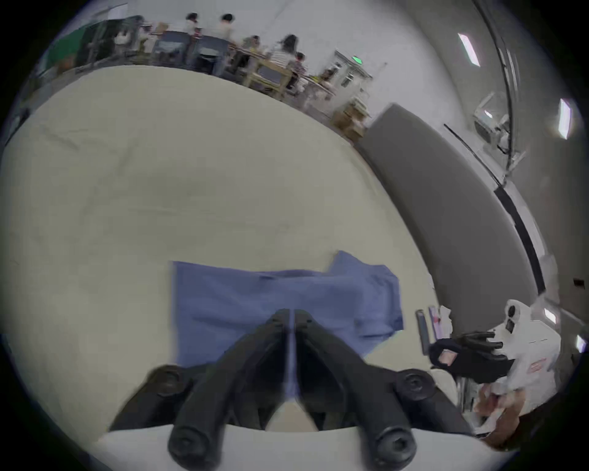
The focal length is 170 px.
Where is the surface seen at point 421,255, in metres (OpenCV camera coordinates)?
(0.638, 0.095, 0.727)

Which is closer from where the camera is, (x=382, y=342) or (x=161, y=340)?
(x=161, y=340)

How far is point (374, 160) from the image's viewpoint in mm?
1055

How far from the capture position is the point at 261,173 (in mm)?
364

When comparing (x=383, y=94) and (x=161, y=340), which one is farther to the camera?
(x=383, y=94)

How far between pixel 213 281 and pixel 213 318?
43 millimetres

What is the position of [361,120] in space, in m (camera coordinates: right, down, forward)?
(2.288, -3.989, 4.826)

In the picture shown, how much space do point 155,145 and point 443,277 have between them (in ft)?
3.643

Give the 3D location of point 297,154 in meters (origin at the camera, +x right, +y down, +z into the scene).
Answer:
(0.009, -0.262, 0.520)

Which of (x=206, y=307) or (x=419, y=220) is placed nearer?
(x=206, y=307)

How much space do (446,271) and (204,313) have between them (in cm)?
92.7

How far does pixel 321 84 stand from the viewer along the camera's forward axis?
86.48 inches

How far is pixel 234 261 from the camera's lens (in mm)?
226

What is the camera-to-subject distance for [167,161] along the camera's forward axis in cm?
24.1

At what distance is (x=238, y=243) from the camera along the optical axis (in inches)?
9.62

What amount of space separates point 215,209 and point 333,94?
10.533 ft

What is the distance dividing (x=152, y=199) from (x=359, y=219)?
1.657 feet

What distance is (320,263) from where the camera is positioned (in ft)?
1.025

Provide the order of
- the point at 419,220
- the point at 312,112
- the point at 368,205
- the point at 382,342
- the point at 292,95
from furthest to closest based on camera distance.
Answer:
the point at 312,112
the point at 292,95
the point at 419,220
the point at 368,205
the point at 382,342

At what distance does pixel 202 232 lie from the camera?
22.0cm

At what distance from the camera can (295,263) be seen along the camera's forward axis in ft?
0.926

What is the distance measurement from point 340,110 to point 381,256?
672.9cm

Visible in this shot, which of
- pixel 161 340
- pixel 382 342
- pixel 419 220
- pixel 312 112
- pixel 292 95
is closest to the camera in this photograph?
pixel 161 340
